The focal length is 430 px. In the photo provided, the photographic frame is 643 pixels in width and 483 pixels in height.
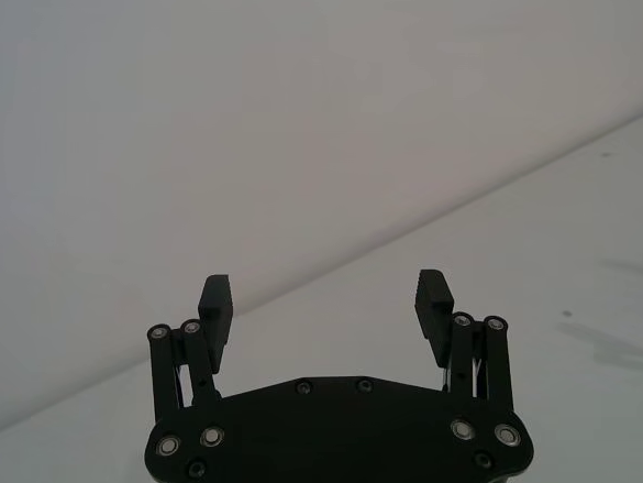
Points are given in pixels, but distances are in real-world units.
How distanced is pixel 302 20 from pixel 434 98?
160 millimetres

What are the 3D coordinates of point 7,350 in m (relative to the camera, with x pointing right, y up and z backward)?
(-0.241, -0.083, -0.323)

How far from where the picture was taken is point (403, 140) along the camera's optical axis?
1.399 feet

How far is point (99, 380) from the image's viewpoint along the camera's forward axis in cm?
36.8

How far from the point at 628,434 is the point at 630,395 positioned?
0.088 ft

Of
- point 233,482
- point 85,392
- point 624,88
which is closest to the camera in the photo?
point 233,482

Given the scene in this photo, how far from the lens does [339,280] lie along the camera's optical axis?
1.209 ft

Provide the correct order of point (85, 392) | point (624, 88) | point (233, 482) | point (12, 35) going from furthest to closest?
point (624, 88) → point (85, 392) → point (12, 35) → point (233, 482)

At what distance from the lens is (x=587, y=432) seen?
0.748 ft

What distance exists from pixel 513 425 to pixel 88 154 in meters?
0.307

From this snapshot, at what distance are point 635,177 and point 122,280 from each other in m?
0.512

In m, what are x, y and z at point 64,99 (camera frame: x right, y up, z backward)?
(-0.171, 0.094, -0.280)

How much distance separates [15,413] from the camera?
34.2cm

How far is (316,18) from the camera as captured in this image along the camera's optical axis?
335mm

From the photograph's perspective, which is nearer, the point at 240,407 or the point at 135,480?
the point at 240,407

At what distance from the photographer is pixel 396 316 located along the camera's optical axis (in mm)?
318

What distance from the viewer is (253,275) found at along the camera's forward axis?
1.326 feet

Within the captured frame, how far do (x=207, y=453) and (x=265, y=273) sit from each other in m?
0.317

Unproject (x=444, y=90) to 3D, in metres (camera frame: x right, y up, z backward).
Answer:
(0.122, 0.149, -0.428)

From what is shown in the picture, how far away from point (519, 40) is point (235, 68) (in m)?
0.298

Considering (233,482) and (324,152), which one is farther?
(324,152)

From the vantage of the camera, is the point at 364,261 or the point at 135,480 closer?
the point at 135,480

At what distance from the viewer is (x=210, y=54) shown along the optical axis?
31.0cm
